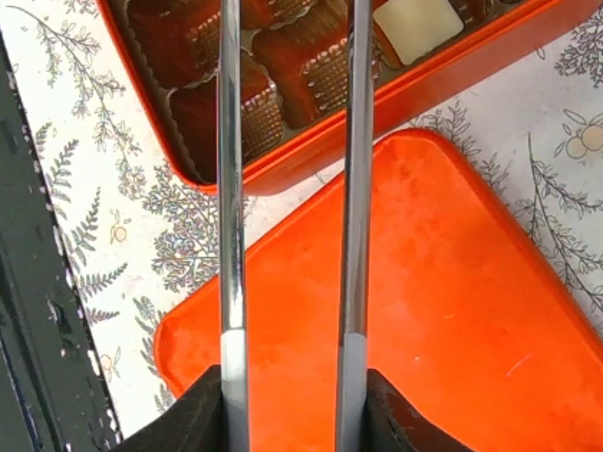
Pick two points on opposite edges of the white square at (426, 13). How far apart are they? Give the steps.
True size ≈ 2.7 cm
Edge pixels: (388, 38), (447, 0)
Size in the image = √((447 - 388)² + (38 - 0)²) = 70 px
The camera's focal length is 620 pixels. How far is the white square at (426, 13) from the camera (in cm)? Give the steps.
Distance = focal length · true size / size in the image = 620 · 2.7 / 70 = 23.9 cm
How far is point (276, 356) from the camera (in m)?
0.306
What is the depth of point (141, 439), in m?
0.099
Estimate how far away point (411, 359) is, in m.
0.283
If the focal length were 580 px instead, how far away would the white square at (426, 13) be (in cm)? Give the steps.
Distance = focal length · true size / size in the image = 580 · 2.7 / 70 = 22.4 cm
